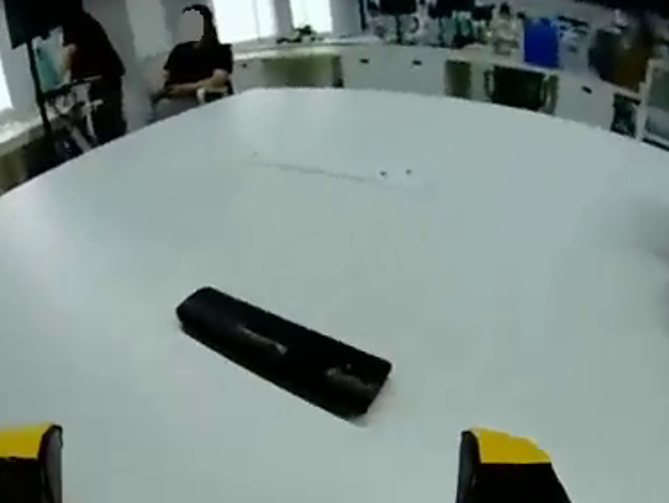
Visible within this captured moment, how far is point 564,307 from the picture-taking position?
0.819ft

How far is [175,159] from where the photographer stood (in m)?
0.575

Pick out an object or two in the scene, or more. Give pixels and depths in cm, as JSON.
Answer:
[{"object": "remote", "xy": [282, 352], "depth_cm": 21.7}]

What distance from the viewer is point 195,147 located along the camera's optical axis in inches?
24.70

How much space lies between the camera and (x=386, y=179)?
45.0cm

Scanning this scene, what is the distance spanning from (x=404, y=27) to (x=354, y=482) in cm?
515.3

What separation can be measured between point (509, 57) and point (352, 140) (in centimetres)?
261.3

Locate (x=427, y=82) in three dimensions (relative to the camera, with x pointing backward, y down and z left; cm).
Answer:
(-225.9, -108.5, -65.0)

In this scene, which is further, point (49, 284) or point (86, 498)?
point (49, 284)

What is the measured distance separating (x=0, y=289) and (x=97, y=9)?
419.9cm

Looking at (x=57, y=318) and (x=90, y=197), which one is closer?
(x=57, y=318)

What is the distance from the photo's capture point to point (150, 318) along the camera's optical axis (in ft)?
0.835

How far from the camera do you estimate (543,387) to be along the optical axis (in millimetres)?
195

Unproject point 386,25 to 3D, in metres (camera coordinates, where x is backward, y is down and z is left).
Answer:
(-4.337, -2.945, -0.822)

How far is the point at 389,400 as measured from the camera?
0.199 metres

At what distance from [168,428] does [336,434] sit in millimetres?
92

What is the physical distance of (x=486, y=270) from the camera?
293mm

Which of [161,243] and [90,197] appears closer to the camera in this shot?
[161,243]
